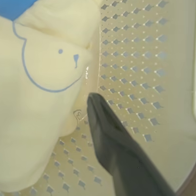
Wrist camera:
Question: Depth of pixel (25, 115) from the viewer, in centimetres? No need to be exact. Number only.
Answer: 15

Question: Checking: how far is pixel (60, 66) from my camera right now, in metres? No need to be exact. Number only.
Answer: 0.15

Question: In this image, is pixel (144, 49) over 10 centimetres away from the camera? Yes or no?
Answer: yes

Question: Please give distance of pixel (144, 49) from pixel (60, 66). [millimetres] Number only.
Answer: 63

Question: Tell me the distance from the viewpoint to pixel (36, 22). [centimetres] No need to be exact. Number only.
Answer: 14

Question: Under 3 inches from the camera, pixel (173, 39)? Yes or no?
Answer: no

